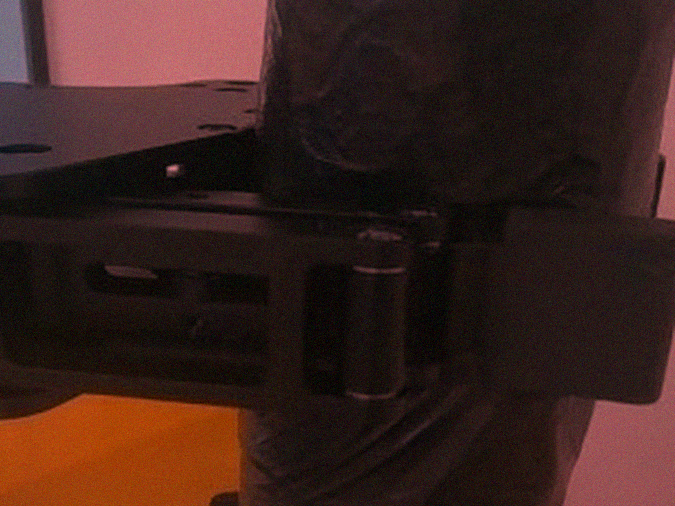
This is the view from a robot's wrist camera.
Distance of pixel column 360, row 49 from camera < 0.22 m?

yes

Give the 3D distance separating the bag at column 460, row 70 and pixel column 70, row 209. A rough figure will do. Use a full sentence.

The straight-line distance between the bag at column 460, row 70 and pixel column 70, row 209 is 0.04 m.

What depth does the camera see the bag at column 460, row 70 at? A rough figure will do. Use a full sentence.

The bag at column 460, row 70 lies at roughly 0.09 m from the camera.

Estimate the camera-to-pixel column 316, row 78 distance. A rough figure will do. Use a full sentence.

The distance between the lens and pixel column 316, row 78 is 0.10 m.

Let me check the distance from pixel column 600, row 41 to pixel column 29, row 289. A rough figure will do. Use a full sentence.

The segment joining pixel column 600, row 41 and pixel column 29, row 289 has a length of 0.06 m.

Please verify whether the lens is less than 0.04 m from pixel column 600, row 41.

no

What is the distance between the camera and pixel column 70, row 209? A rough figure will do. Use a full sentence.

From where the picture was taken, pixel column 70, row 209 is about 0.09 m away.

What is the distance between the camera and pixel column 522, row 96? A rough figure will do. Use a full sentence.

In this image, the depth of pixel column 522, row 96 is roughly 0.09 m.

